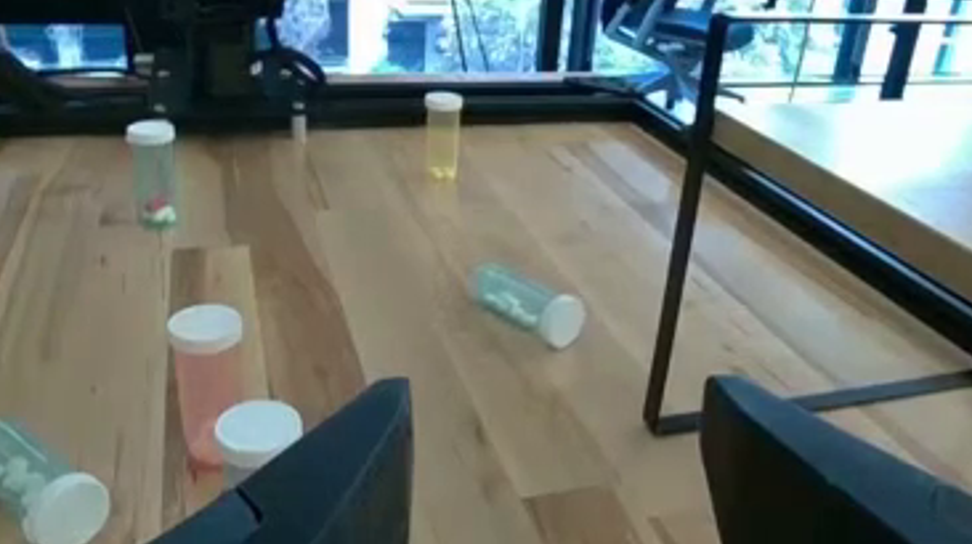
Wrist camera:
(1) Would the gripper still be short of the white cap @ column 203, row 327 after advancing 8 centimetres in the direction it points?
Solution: Yep
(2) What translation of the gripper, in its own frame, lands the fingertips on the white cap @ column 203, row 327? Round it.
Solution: 12 centimetres to the left, then 8 centimetres down, then 19 centimetres forward
